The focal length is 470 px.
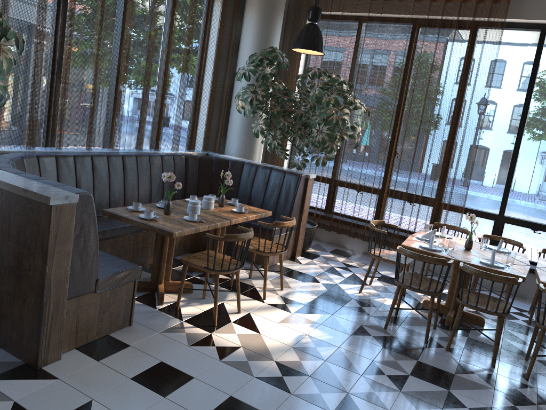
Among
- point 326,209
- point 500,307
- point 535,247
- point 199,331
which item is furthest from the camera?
point 326,209

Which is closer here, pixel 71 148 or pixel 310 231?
pixel 71 148

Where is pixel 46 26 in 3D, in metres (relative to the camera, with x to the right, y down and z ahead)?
(-2.19, -1.53, 4.57)

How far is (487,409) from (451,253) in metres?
1.62

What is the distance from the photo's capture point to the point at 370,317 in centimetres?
477

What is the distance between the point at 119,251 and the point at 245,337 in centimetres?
172

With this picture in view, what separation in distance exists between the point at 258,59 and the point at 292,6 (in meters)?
1.87

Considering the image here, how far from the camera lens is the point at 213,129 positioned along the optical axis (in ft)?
23.6

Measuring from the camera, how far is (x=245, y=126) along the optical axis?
7.17m

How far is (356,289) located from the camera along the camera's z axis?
18.2 feet

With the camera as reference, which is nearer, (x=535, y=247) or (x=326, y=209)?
(x=535, y=247)

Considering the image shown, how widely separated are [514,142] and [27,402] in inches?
245

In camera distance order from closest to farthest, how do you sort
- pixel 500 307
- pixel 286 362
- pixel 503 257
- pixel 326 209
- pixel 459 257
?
1. pixel 286 362
2. pixel 500 307
3. pixel 459 257
4. pixel 503 257
5. pixel 326 209

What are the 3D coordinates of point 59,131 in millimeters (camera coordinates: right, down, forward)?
(-2191, -553, 4859)

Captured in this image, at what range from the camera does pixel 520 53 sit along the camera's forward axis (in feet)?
20.7

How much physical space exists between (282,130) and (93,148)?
2445 mm

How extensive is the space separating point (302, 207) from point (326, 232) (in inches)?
53.5

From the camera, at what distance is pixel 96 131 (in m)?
5.30

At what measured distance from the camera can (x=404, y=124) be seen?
6.63 meters

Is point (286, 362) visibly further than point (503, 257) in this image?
No

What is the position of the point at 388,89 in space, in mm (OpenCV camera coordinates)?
(1657, -1361, 6782)

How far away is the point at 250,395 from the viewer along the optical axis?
3.14m

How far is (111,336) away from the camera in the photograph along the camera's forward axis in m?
3.62
